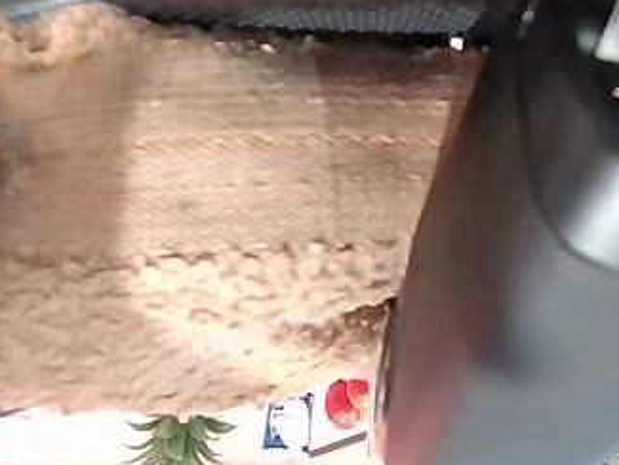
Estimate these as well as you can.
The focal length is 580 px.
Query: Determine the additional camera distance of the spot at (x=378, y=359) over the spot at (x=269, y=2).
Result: Approx. 3.2 cm.
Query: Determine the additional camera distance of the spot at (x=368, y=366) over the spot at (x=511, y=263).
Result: Approx. 3.8 cm.
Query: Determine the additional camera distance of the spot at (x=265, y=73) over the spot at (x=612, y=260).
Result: Approx. 2.6 cm.
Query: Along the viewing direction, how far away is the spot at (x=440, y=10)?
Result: Approx. 6.9 cm.
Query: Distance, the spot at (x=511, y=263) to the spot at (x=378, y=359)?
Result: Approx. 4.3 cm.
